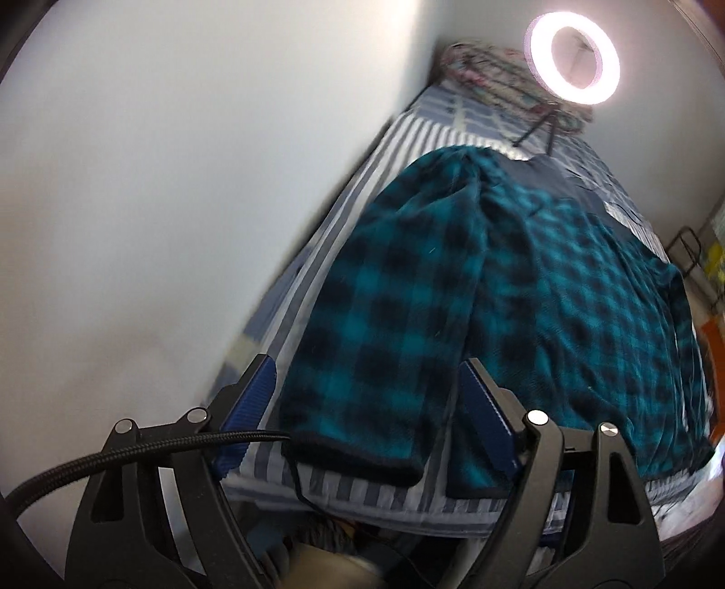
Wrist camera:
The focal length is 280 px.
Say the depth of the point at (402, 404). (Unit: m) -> About 0.210m from the camera.
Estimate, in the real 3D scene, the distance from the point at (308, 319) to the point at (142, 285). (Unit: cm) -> Best guess: 14.7cm.
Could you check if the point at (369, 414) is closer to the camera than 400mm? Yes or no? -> yes
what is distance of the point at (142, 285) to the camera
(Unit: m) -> It's 0.128m away.
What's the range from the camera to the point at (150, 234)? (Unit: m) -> Approximately 0.125m.
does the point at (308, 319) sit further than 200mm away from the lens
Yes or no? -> yes
